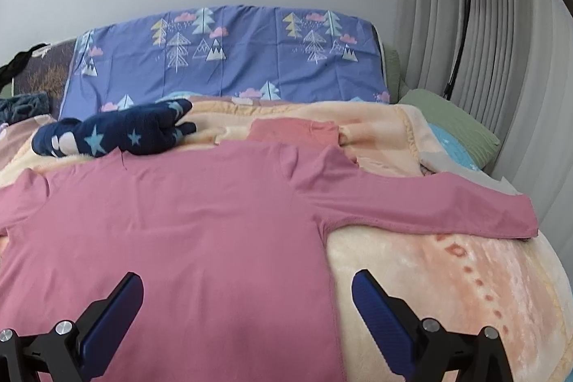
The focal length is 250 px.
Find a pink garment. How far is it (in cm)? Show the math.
Pixel: (303, 132)
Endpoints: (250, 128), (338, 137)
Size in pixels = √((338 - 250)² + (137 - 128)²) = 88 px
Physical size ≈ 19.7 cm
Depth = focal length · physical size / size in pixels = 250 · 19.7 / 88 = 56.0 cm
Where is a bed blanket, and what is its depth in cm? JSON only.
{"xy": [423, 274], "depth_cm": 20.1}
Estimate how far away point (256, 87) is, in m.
0.949
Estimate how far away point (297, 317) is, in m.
0.180
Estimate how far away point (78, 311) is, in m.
0.174
